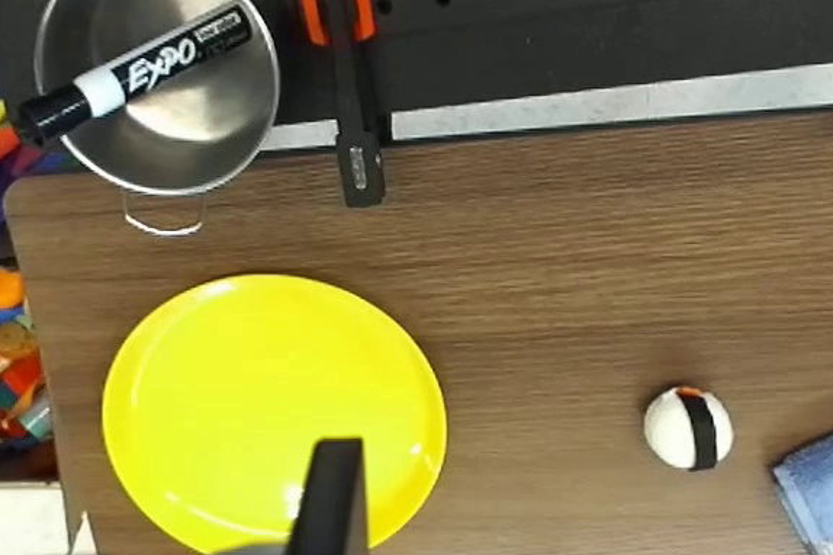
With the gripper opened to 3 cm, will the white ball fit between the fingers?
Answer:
No
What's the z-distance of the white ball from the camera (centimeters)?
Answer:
About 58.1 cm
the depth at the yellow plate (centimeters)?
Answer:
About 58.4 cm
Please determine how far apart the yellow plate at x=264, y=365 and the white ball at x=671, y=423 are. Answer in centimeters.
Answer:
About 22.5 cm
